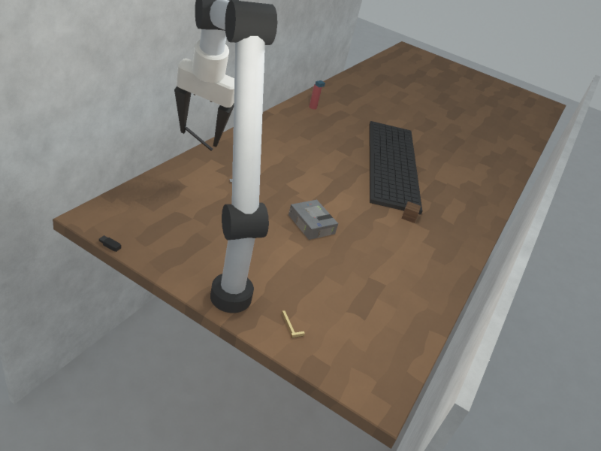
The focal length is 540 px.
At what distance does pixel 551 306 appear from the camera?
2490 mm

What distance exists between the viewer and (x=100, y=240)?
100.7cm

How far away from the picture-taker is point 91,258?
1.60 m

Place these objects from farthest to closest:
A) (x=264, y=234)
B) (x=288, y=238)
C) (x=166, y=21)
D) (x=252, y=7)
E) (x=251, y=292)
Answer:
(x=166, y=21), (x=288, y=238), (x=251, y=292), (x=264, y=234), (x=252, y=7)

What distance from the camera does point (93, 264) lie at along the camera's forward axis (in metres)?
1.62

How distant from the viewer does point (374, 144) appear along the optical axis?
1.52 m

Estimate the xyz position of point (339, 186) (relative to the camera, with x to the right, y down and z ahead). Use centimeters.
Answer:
(9.8, -9.6, 134.0)

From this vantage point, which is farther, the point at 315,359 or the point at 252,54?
the point at 315,359

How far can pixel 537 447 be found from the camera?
186.3 cm

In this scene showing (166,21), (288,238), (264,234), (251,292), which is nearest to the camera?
(264,234)

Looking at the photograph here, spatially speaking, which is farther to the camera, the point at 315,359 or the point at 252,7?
the point at 315,359

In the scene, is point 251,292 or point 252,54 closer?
point 252,54

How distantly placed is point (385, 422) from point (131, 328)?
1.30 m

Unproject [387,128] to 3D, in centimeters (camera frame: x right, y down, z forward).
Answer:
(26.1, -29.3, 162.2)

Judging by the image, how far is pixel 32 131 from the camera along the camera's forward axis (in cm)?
120.1

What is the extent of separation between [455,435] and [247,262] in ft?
4.26

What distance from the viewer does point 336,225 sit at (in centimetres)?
116.6

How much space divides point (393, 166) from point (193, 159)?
1.726 feet

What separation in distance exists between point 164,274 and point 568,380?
6.001ft

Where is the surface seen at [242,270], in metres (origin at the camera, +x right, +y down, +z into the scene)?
(-0.097, 0.075, 0.900)

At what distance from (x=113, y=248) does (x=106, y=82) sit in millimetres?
526

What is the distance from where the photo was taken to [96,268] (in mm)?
1642

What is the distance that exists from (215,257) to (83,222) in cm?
26.5
